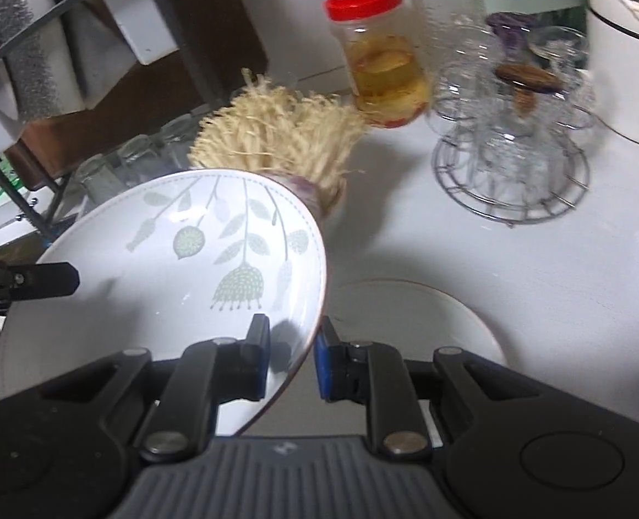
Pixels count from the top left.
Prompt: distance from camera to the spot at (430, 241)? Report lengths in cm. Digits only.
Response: 36.3

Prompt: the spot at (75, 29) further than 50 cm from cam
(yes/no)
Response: No.

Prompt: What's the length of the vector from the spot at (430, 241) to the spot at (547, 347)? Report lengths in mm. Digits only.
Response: 145

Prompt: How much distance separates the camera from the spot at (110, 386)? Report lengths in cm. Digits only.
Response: 7.0

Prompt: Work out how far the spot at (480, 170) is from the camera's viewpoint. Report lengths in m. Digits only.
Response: 0.328

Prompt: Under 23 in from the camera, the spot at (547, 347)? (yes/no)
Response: Yes.

